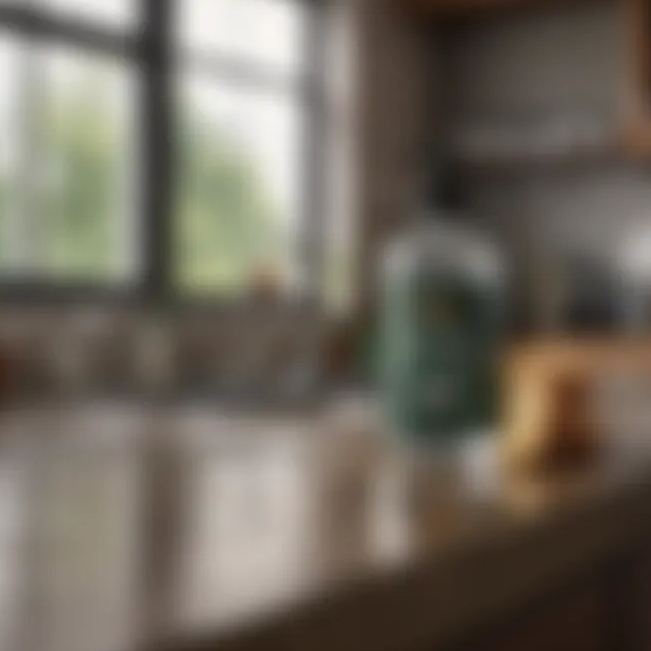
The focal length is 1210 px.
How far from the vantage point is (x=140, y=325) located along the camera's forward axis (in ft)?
8.42

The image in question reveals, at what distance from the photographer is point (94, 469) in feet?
3.35

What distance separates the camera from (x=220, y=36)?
11.3 ft

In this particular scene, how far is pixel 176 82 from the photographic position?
316 cm

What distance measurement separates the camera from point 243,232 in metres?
3.58

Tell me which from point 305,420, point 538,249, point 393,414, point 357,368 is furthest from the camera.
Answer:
point 538,249

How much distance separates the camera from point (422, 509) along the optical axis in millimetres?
837

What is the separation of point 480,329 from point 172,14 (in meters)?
2.23

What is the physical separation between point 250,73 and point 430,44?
3.36ft

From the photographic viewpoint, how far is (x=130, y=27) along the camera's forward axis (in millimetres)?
3028

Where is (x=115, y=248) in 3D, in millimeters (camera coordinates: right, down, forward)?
(-529, -195, 3048)

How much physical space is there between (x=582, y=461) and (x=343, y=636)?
548 millimetres

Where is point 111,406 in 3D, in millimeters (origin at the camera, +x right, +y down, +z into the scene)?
(-305, 116, 1725)

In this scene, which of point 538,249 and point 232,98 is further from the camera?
point 538,249

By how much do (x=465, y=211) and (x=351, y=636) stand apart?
12.6 ft

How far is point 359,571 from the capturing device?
2.04 feet

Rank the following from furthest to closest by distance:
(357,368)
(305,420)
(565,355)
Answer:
(565,355), (357,368), (305,420)

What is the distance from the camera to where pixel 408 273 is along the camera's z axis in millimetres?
1172

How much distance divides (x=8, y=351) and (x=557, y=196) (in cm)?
244

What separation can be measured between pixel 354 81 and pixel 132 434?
2763 millimetres

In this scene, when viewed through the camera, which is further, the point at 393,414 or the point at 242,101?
the point at 242,101

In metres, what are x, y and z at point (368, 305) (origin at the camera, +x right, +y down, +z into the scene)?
(0.13, -0.06, 3.53)

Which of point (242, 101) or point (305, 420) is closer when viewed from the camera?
point (305, 420)
